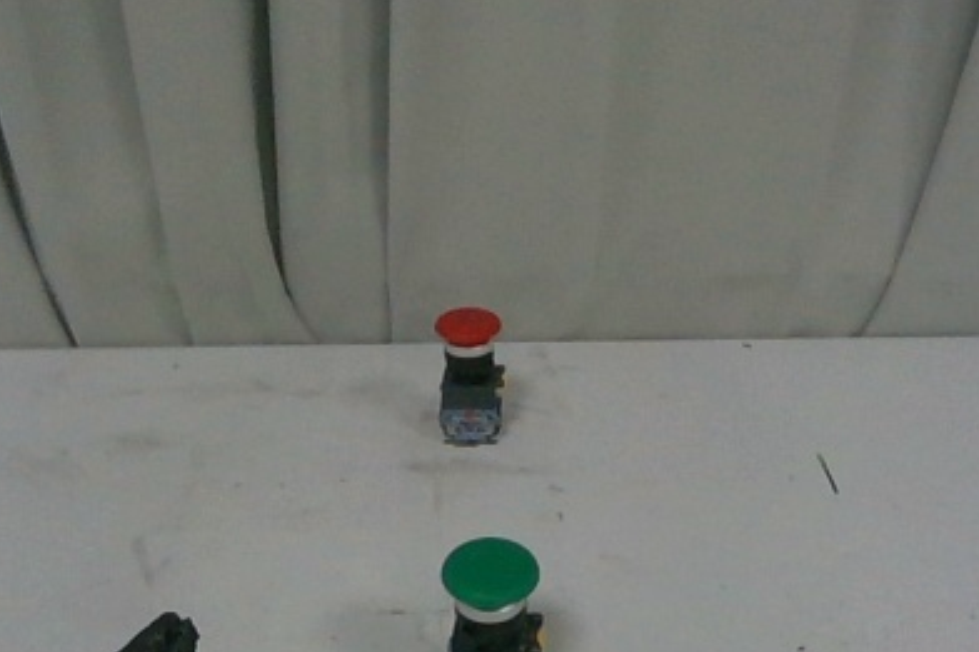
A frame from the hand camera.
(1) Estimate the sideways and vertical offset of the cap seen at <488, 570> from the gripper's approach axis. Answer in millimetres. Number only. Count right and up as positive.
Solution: -6, -185
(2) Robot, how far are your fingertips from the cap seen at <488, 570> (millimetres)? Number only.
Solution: 293
